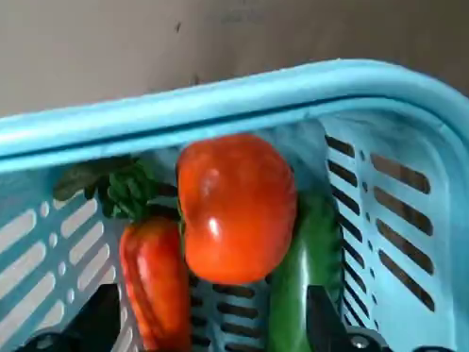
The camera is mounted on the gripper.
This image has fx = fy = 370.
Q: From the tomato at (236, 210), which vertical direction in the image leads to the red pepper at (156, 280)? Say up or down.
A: Down
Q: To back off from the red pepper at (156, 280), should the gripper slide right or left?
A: Right
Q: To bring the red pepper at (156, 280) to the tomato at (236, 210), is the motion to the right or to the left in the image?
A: Right
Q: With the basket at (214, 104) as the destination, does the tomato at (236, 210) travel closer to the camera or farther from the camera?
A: Closer
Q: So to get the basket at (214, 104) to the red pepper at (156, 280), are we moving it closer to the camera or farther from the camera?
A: Farther
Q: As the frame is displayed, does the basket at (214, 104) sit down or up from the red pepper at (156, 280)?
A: Up
